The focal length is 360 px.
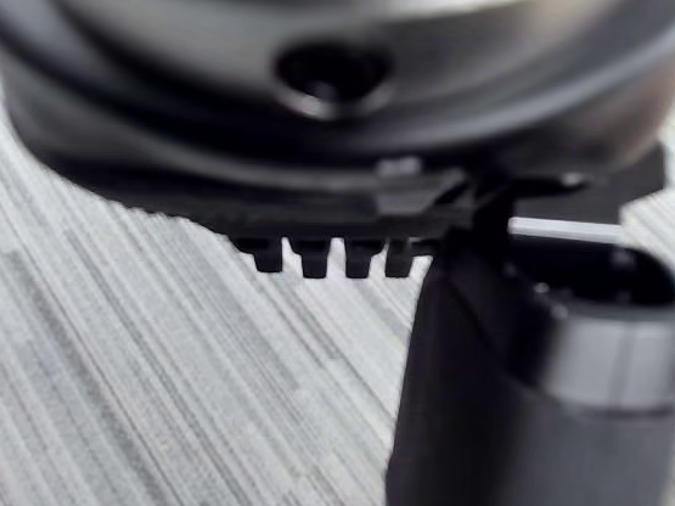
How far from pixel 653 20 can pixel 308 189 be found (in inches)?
1.65

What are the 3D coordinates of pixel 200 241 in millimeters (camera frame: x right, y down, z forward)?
(-216, -16, 572)

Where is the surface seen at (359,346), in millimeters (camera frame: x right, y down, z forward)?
(35, 152, 569)

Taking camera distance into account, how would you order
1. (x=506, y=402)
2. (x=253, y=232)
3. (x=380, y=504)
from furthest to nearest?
(x=380, y=504) > (x=253, y=232) > (x=506, y=402)

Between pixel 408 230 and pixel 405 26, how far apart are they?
0.110 ft

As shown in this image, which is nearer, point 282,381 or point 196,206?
point 196,206

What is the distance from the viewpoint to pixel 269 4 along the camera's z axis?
0.042 metres

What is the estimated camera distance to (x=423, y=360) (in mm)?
59

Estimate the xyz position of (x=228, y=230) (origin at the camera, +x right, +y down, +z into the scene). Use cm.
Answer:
(-2.1, -0.4, 7.0)

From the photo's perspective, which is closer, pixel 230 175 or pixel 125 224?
pixel 230 175

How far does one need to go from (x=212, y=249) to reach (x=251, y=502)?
35.6cm

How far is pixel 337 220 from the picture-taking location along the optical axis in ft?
0.203

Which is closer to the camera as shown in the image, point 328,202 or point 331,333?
point 328,202

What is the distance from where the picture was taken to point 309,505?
0.437 metres

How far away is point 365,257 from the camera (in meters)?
0.109

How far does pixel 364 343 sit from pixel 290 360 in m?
0.125

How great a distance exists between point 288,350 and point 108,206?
13.73 inches

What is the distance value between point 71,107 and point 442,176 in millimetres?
47

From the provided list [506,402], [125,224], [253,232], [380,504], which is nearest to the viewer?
[506,402]

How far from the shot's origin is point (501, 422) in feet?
0.137

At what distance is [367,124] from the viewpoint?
46 mm

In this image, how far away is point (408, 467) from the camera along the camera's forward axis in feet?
0.196

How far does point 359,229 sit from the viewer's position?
0.068 metres
